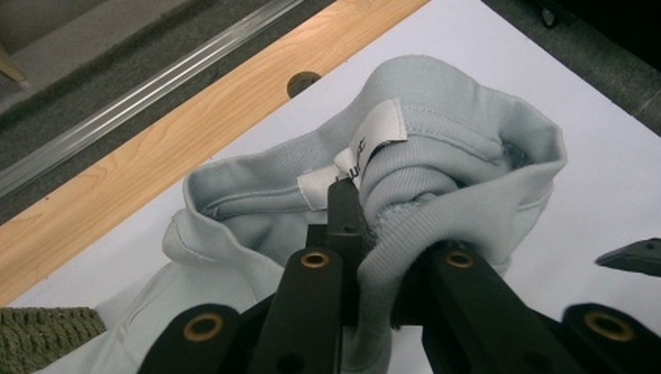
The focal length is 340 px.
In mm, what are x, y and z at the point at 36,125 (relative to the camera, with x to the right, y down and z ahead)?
(-981, -207, 1120)

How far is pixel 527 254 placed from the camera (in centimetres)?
33.6

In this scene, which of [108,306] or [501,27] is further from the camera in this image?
[501,27]

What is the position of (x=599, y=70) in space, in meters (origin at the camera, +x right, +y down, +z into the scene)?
(1.001, -0.434, 1.250)

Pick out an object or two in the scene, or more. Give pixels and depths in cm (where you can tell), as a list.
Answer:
- wooden strip (194, 133): 41.1 cm
- white label (354, 153)
- ribbed fabric (406, 234): 7.7 cm

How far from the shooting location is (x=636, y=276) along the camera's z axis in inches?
12.84

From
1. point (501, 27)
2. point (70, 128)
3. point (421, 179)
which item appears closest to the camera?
point (421, 179)

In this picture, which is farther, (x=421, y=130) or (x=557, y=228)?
(x=557, y=228)

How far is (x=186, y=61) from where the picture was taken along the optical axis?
1188 millimetres

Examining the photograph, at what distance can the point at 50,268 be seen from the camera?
358 millimetres

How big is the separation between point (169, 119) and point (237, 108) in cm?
8.6

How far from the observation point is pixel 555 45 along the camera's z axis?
4.251 ft

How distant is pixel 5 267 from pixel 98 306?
0.427 ft

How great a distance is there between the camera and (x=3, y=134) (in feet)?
3.652

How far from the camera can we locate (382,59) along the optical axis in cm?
41.6

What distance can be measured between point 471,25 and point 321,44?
19.4 cm

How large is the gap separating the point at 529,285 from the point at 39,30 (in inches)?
67.10

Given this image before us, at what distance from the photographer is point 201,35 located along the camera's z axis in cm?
123.9
